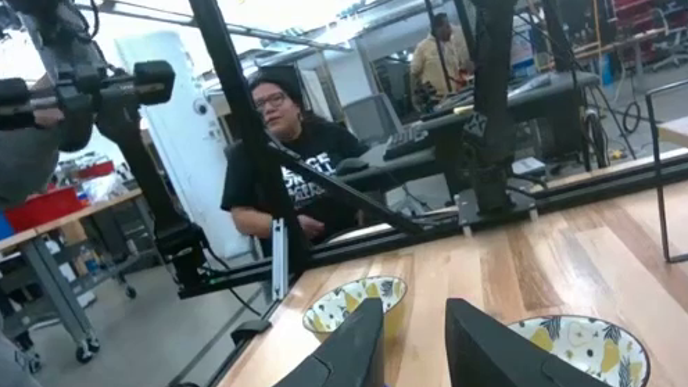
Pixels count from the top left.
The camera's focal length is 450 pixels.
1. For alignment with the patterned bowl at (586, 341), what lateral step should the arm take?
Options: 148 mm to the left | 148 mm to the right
148 mm to the right
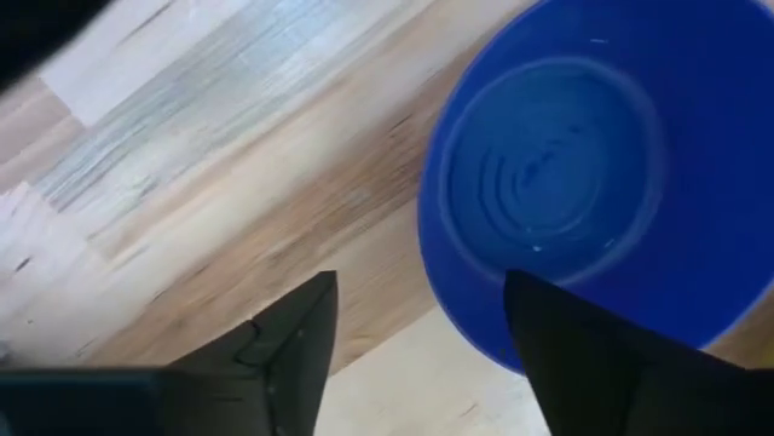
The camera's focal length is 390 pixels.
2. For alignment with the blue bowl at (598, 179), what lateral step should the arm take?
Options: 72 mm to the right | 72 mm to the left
72 mm to the right
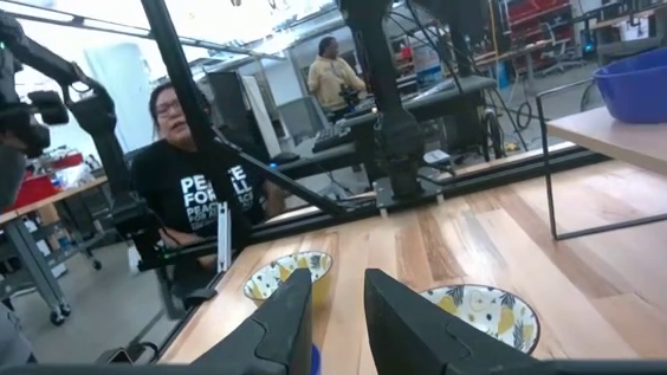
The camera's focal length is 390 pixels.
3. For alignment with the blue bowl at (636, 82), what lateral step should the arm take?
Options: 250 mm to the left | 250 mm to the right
250 mm to the right
